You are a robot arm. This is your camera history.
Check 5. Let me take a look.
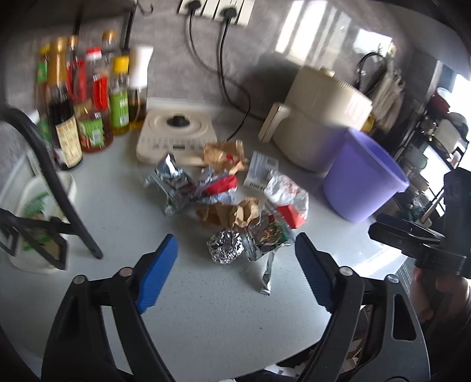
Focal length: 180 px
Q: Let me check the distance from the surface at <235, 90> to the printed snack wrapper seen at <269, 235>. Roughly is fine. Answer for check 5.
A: 0.42 m
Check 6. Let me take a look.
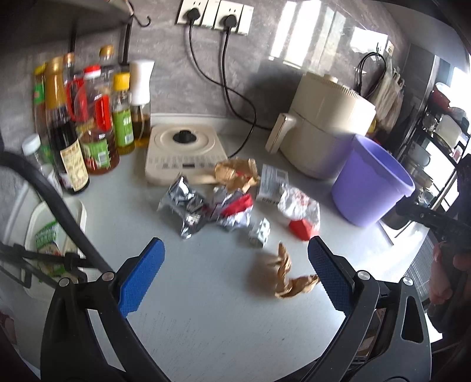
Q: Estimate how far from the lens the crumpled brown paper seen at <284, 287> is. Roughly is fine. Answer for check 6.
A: 0.21 m
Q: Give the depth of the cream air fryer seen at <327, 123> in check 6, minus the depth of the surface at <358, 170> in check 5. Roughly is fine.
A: 0.07 m
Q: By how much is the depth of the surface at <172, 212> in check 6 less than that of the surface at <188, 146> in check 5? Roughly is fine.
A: 0.06 m
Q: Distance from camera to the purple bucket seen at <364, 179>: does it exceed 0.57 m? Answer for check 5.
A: No
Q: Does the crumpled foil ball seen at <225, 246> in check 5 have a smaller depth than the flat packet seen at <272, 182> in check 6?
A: Yes
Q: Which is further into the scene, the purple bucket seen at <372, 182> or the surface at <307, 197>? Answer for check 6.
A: The surface at <307, 197>
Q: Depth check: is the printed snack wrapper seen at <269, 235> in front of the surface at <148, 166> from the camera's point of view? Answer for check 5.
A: Yes
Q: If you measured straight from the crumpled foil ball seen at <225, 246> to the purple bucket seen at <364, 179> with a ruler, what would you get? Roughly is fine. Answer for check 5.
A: 0.28 m
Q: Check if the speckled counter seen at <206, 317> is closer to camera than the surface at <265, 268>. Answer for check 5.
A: Yes
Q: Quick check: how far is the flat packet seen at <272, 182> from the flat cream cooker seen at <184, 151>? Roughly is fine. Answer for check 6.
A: 0.20 m
